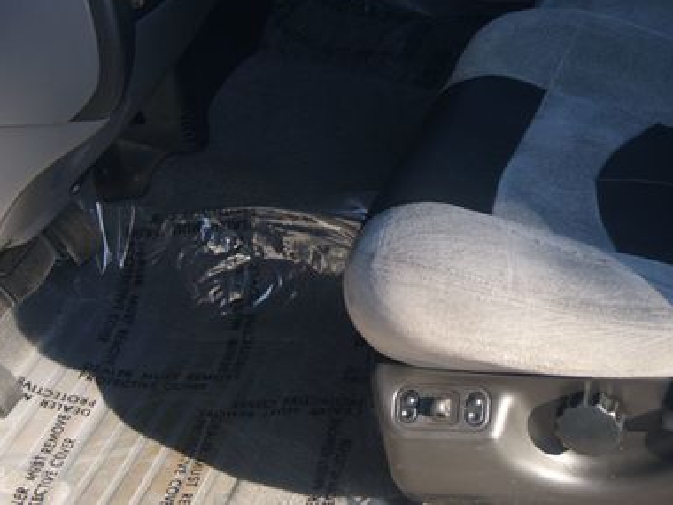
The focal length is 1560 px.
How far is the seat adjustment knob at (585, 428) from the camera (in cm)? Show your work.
Edge pixels: (555, 424), (624, 424)
Physical span ≈ 5.9 cm
Span in pixels = 624 − 555 = 69 px
Distance = focal length × physical span ÷ span in pixels = 1560 × 5.9 ÷ 69 = 133.4 cm
